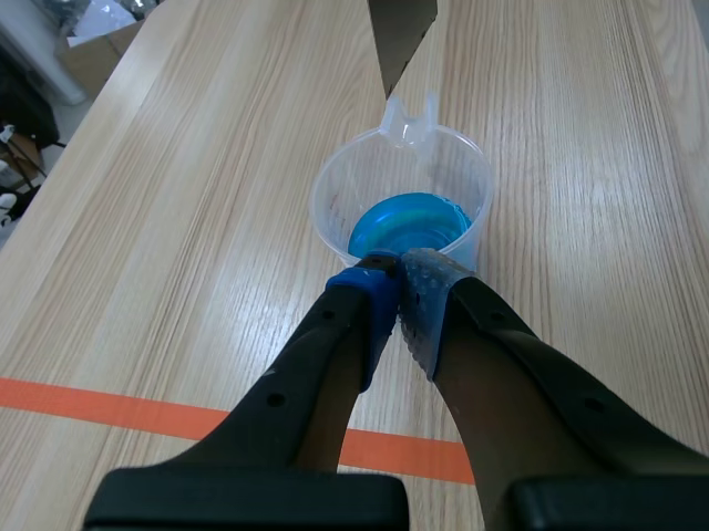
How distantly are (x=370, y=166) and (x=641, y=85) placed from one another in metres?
0.235

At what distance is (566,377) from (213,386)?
258 mm

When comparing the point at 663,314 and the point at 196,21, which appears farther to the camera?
the point at 196,21

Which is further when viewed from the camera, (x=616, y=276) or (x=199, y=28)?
(x=199, y=28)

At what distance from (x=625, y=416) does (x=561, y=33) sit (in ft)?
1.363

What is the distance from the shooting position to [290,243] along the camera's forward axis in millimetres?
331

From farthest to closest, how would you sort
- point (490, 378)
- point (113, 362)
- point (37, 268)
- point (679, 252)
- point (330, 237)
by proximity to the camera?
point (37, 268)
point (113, 362)
point (679, 252)
point (330, 237)
point (490, 378)

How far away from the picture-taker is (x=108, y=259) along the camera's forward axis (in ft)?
1.209

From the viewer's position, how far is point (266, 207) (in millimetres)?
355

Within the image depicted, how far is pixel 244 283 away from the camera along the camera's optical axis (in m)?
0.322

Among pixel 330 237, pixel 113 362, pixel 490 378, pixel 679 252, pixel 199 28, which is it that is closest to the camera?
pixel 490 378

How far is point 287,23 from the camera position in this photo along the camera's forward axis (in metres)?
0.491

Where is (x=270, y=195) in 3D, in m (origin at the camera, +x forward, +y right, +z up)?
(0.361, -0.072, 0.065)

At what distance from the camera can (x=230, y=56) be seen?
0.484 meters

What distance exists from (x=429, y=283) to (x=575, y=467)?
5.7cm

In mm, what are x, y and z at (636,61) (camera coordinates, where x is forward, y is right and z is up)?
(342, 221, 169)

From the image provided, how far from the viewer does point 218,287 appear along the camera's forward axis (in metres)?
0.326

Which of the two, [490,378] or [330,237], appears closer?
[490,378]

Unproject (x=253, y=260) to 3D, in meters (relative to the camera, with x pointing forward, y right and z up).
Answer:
(0.331, -0.080, 0.010)

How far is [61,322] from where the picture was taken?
13.60 inches

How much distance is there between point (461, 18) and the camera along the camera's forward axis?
421 millimetres

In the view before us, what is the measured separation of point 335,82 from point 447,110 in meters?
0.119

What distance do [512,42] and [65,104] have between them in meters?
2.353
